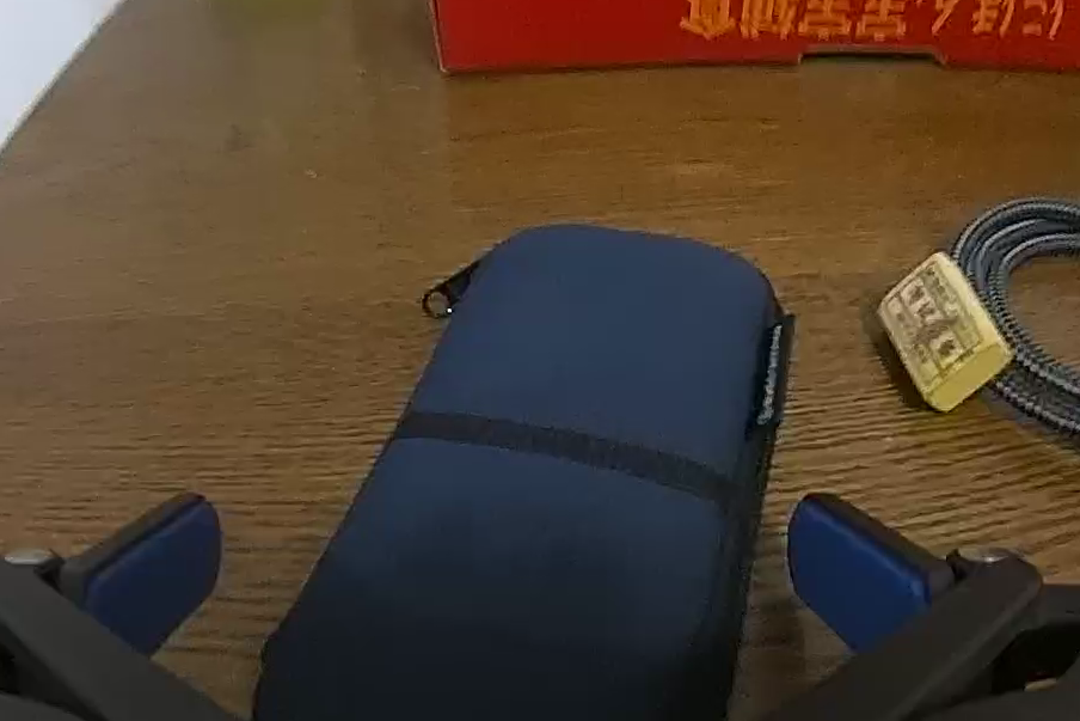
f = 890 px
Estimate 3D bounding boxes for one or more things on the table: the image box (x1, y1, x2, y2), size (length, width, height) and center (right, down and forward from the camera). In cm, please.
- small yellow block: [879, 252, 1012, 411], [3.0, 1.9, 2.2], [9.2, -0.3, 19.3] cm

